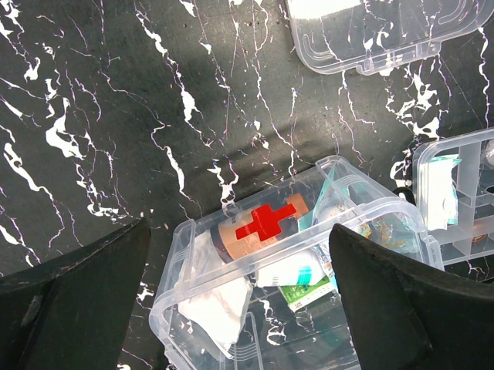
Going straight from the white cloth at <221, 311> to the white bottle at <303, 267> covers 0.094 metres.
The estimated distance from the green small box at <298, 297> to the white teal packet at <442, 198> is 0.191 metres.
